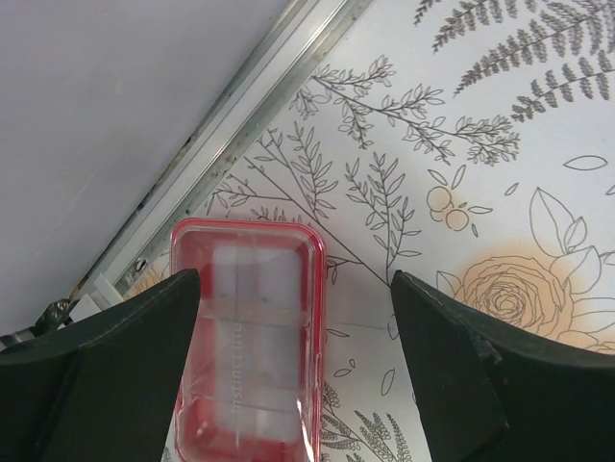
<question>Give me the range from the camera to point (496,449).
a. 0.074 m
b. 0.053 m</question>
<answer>a</answer>
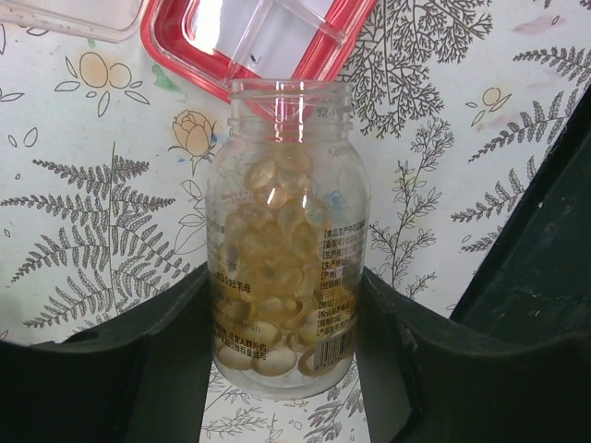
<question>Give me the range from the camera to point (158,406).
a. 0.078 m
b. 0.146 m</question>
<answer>a</answer>
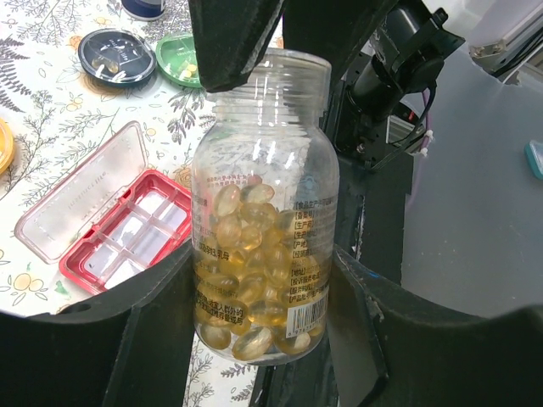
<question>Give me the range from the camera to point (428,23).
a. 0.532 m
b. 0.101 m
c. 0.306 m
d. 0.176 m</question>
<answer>c</answer>
